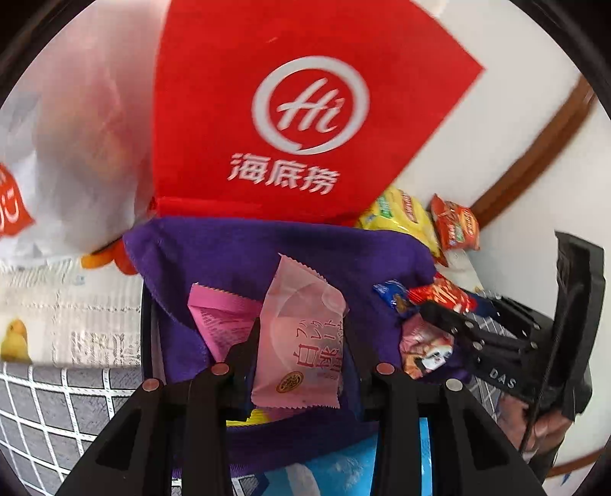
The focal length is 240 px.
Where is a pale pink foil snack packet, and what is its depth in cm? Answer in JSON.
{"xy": [300, 355], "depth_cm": 9.0}
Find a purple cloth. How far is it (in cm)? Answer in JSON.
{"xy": [232, 255], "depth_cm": 22.0}
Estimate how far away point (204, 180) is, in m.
0.177
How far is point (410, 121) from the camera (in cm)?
15.5
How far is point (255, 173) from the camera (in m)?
0.184
